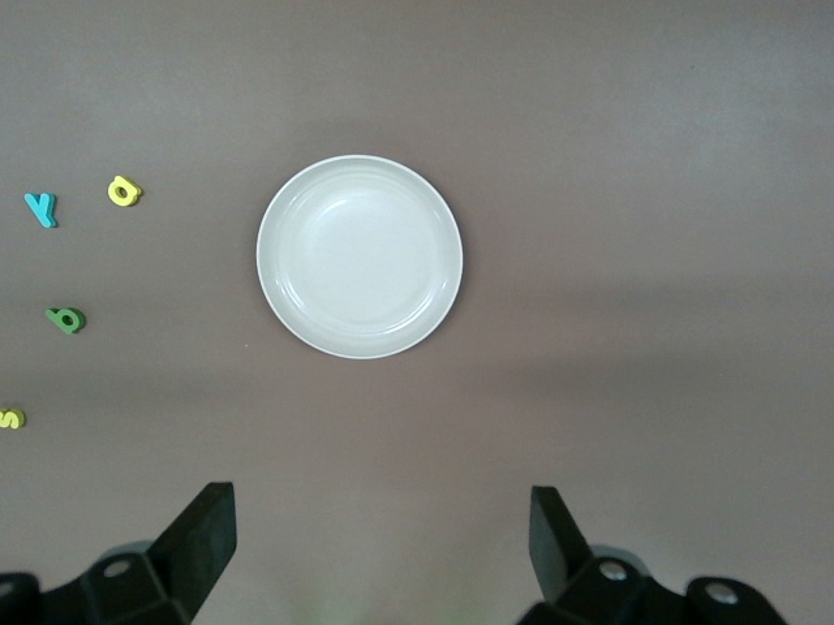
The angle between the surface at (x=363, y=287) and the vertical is 89 degrees.
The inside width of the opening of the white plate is 0.19 meters.
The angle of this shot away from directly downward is 14 degrees.
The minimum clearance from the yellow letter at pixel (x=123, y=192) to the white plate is 0.12 meters.
